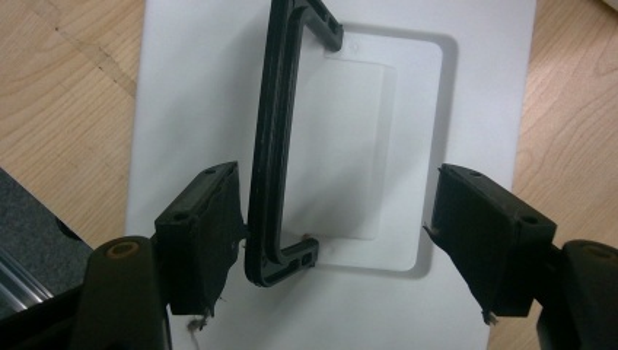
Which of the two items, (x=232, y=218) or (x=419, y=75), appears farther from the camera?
(x=419, y=75)

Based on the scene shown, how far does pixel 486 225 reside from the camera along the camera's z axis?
0.255 feet

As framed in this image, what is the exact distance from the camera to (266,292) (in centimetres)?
15.4

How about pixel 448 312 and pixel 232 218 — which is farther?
pixel 448 312

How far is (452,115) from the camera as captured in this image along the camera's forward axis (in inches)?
5.94

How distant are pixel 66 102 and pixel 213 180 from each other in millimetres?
137

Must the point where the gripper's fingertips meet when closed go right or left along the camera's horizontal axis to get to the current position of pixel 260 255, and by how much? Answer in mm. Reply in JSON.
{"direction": "left", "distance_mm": 25}

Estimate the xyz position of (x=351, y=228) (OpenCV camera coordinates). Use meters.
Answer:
(0.020, 0.025, 0.151)

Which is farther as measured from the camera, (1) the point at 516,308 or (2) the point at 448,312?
(2) the point at 448,312

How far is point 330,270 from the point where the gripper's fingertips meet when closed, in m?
0.055

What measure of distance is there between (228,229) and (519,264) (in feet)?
0.241

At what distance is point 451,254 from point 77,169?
7.37 inches

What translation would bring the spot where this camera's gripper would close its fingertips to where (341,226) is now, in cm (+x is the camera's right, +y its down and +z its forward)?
(0.6, 1.7, 3.8)

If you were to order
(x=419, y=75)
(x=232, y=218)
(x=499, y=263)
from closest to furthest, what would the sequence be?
(x=499, y=263)
(x=232, y=218)
(x=419, y=75)

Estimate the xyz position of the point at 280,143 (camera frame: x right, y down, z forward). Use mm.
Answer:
(-9, -10, 103)

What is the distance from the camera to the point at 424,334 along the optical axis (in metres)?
0.153

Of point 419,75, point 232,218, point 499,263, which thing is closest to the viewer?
point 499,263

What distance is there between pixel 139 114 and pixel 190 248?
0.120 meters

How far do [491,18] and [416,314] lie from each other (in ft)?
0.480

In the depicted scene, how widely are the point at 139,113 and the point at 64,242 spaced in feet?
2.839

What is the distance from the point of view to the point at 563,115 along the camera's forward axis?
0.167 m

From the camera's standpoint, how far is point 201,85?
160 mm

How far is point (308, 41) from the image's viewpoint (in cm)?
15.0

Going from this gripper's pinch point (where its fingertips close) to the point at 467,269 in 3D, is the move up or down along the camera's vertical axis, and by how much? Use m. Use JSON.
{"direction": "down", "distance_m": 0.018}

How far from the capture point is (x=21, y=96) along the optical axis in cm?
17.0

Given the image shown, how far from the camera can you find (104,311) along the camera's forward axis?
2.11 inches

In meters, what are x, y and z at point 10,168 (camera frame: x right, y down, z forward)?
(-0.163, -0.004, 0.172)
